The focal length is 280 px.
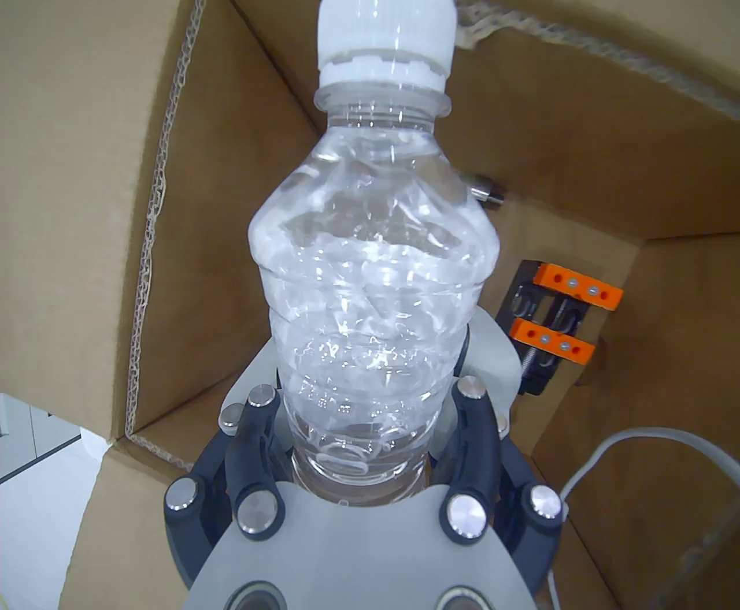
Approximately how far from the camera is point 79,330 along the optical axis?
12.90 inches

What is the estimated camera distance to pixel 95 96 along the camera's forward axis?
0.284m

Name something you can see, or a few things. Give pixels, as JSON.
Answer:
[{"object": "grey cable", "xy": [649, 433]}, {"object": "black-and-orange clamp", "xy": [558, 324]}, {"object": "clear bottle", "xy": [370, 260]}]

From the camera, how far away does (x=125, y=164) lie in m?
0.290

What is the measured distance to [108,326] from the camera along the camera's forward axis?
321 mm

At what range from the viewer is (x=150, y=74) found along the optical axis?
271 mm

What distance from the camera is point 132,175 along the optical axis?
0.954ft

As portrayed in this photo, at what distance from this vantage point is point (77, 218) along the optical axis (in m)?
0.308

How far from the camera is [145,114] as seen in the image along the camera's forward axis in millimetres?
279
